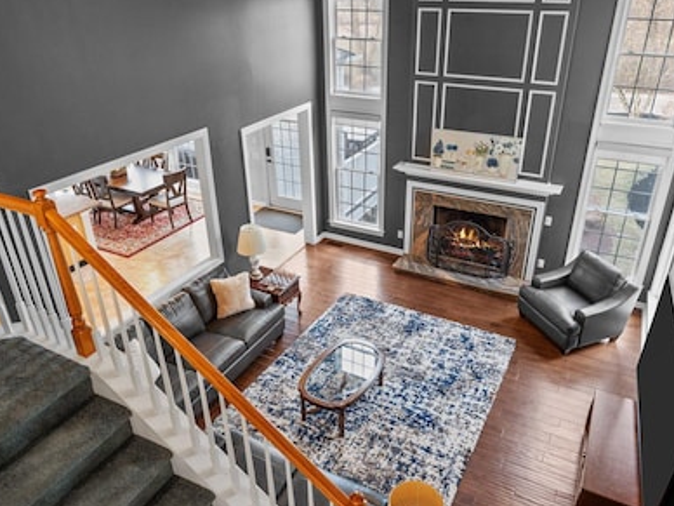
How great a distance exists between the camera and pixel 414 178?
24.9ft

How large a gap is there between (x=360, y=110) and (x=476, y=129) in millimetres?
1731

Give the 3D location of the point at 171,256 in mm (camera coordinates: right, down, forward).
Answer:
(-2434, 46, 8067)

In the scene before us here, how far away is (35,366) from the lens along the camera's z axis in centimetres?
285

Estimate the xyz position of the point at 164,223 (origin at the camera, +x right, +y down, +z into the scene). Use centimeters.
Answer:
(-289, -50, 917)

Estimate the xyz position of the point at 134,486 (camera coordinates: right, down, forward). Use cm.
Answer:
(-95, 110, 261)

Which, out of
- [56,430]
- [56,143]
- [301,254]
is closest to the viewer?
[56,430]

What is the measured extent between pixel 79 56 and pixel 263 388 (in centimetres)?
350

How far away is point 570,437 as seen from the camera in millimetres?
5066

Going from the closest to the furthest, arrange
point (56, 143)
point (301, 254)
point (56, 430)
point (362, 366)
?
point (56, 430)
point (56, 143)
point (362, 366)
point (301, 254)

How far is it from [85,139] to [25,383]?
274 cm

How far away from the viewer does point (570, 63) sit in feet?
20.6

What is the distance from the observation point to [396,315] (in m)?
6.80

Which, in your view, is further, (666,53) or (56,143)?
(666,53)

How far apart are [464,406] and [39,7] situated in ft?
16.6

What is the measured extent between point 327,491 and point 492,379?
377 cm

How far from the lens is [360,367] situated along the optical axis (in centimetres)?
551

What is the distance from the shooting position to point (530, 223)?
701 centimetres

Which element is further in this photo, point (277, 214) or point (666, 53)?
point (277, 214)

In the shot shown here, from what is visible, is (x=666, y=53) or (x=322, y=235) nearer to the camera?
(x=666, y=53)

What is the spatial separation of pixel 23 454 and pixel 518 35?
250 inches

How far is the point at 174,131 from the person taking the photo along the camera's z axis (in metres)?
5.72

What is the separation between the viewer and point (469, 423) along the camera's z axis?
520 cm
